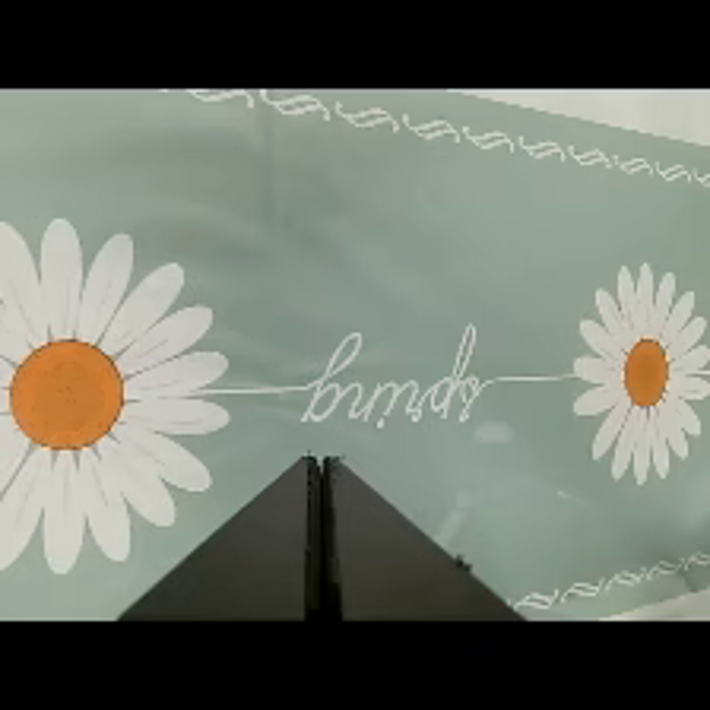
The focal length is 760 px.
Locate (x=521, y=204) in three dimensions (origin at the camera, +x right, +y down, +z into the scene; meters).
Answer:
(0.094, -0.080, 0.375)

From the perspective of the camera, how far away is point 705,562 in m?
0.468

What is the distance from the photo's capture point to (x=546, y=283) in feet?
1.268

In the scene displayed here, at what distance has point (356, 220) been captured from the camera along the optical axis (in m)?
0.326

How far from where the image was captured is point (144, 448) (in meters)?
0.282

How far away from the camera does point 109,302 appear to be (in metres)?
0.273

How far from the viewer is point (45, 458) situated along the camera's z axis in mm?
264

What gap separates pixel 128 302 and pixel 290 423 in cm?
8.2

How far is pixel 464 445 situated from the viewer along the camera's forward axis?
1.192ft

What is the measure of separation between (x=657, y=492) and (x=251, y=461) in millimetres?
262

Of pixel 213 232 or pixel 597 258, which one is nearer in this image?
pixel 213 232

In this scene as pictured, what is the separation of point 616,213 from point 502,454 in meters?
0.148

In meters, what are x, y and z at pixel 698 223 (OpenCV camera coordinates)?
(0.217, -0.085, 0.448)

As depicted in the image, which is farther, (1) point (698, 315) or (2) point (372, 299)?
(1) point (698, 315)

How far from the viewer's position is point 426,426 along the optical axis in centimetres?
35.1

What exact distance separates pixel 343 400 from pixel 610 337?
17.2cm

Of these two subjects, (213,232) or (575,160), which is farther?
(575,160)

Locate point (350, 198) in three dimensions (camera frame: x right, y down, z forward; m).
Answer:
(0.008, -0.072, 0.323)

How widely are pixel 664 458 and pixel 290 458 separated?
24.8 cm

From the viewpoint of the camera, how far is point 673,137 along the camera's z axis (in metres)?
0.433

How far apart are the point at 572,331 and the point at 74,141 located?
260 mm
